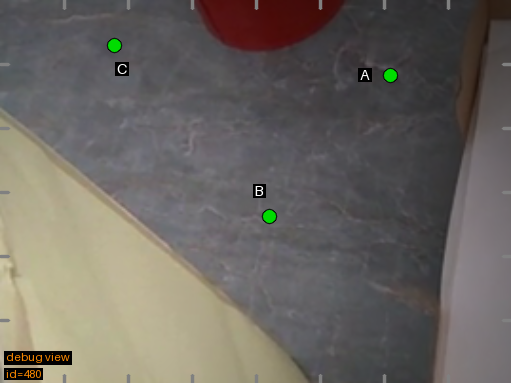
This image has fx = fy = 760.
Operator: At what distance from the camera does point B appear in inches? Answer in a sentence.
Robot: From the viewpoint of this photo, point B is 15.1 in away.
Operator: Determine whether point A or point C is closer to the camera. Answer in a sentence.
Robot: Between point A and point C, the one more in the foreground is point A.
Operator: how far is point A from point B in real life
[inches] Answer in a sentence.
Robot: The estimated distance from point A to point B is 3.8 in.
